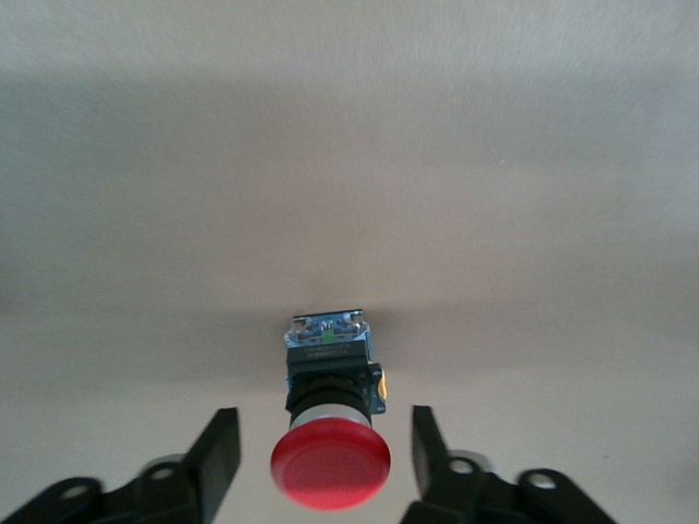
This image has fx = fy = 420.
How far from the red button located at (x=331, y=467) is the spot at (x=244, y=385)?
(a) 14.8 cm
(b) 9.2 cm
b
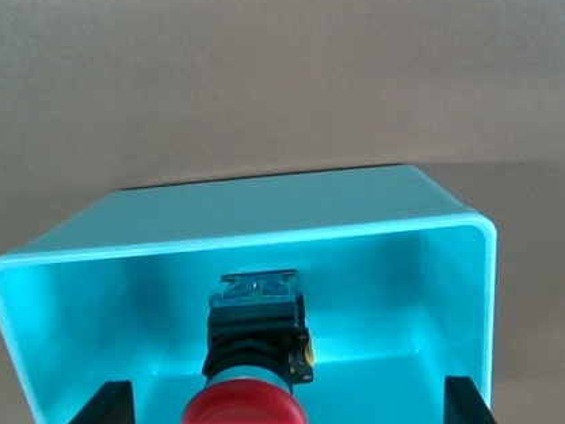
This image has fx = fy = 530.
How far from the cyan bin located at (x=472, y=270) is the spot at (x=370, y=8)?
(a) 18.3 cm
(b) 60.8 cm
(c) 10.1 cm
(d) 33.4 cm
c
